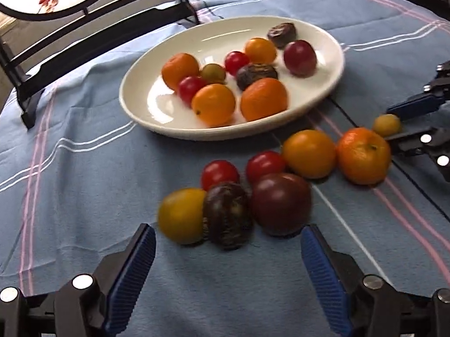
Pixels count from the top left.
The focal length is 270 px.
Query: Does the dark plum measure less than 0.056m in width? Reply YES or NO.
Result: YES
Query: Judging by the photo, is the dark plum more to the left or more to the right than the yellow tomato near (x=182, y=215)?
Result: right
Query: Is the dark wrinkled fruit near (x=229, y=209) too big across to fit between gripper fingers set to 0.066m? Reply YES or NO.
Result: NO
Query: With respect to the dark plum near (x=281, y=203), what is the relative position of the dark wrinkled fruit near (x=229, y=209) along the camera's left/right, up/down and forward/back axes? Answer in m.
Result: 0.031m left, 0.004m down, 0.003m forward
